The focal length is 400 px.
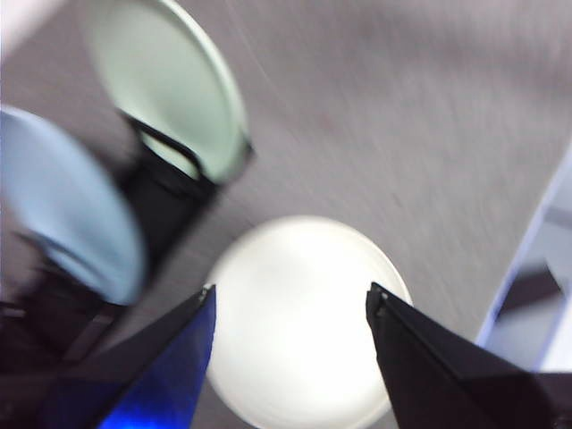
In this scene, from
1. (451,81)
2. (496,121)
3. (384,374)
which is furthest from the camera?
(451,81)

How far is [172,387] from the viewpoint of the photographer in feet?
0.311

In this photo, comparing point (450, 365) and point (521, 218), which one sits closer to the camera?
point (450, 365)

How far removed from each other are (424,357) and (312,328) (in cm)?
32.6

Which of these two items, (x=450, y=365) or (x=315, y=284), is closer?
(x=450, y=365)

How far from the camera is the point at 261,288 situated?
0.430 metres

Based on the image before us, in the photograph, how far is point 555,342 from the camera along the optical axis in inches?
14.45

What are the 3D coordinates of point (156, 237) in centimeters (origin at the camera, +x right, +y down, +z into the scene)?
(-15.8, 2.6, 47.4)

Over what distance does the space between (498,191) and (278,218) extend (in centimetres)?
24.5

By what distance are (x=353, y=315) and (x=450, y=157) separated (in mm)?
220

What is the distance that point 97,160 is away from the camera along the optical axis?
55.4cm

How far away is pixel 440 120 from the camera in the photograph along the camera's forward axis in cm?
50.2

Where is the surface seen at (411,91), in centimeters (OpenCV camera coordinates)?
(15.4, -16.1, 52.9)

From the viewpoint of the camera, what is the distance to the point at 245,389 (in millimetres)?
386

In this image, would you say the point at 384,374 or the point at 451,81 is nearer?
the point at 384,374

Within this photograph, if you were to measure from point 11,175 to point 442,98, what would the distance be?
0.500 metres

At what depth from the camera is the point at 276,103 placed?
21.91 inches

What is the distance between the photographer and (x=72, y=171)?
0.331 m

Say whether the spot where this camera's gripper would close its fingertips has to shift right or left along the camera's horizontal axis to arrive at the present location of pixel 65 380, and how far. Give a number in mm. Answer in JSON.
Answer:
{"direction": "left", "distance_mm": 33}

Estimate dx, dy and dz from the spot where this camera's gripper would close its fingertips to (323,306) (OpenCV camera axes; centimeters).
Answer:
(3.1, 6.6, 28.1)

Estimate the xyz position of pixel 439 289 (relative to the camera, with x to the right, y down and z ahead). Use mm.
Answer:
(147, 74, 408)

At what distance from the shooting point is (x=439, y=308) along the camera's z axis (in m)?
0.399

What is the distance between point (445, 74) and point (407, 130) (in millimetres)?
101

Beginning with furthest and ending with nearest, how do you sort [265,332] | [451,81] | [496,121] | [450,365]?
[451,81] > [496,121] > [265,332] > [450,365]

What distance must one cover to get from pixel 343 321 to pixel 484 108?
31.4cm

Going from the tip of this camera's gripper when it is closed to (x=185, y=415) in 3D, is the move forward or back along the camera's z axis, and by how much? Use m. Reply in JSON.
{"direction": "back", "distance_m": 0.028}

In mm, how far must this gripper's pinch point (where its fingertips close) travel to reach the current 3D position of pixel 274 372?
289
